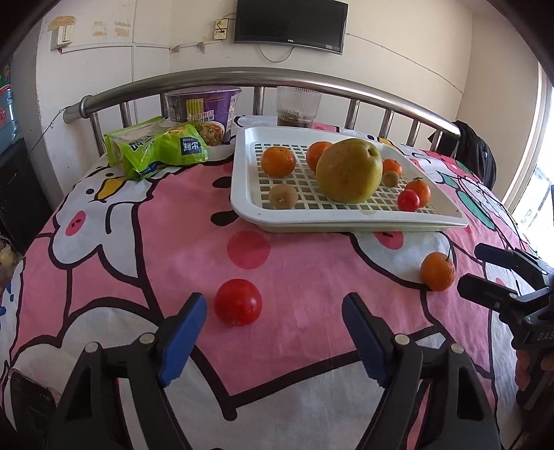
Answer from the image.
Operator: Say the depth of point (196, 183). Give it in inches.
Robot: I'd estimate 9in.
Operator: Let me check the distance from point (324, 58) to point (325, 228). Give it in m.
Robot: Somewhere around 1.61m.
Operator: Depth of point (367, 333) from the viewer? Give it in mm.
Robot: That's 78mm.
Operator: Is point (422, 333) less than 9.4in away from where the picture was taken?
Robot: yes
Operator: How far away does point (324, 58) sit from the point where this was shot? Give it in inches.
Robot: I'd say 43in.
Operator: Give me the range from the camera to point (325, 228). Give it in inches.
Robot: Point (325, 228) sits about 8in away.
